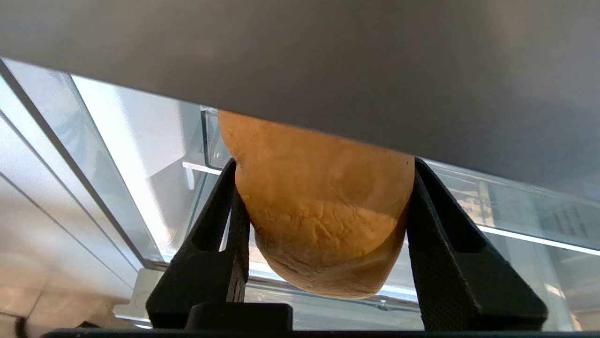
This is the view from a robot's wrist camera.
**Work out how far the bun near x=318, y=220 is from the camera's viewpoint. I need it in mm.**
81 mm.

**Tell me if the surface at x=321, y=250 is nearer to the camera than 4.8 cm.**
No.

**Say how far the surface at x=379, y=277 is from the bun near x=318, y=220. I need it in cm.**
2.9 cm.

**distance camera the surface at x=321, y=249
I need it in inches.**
3.3 in.

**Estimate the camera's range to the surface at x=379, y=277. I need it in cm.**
9.2 cm.

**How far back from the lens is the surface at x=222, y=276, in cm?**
6.9 cm.

